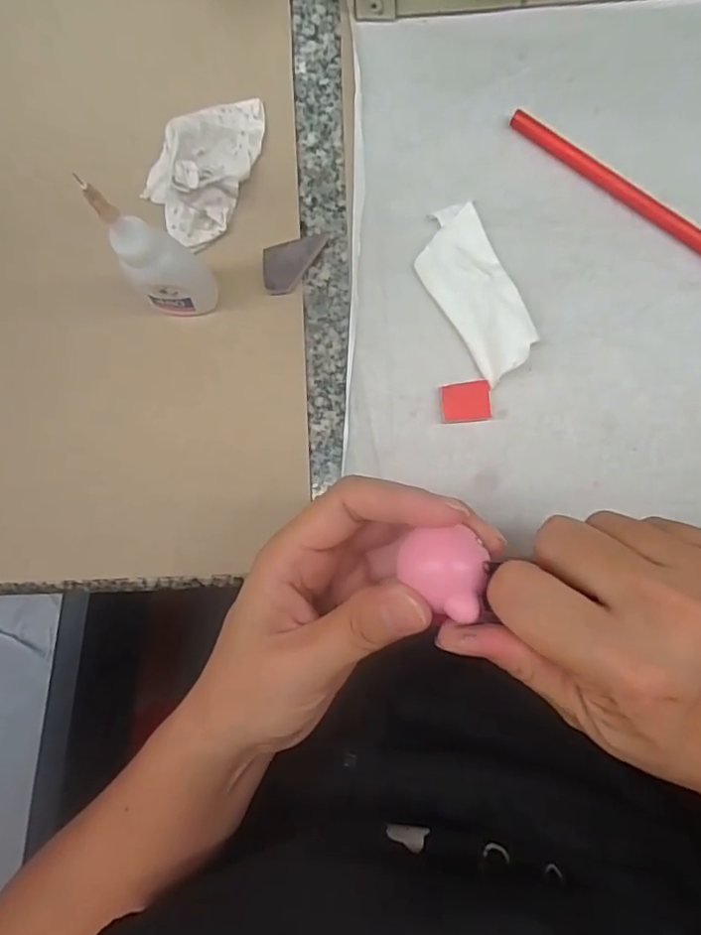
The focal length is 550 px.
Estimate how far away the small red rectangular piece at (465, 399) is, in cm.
25.9
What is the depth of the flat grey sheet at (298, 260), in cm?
26.8
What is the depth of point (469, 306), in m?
0.252
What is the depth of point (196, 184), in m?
0.245
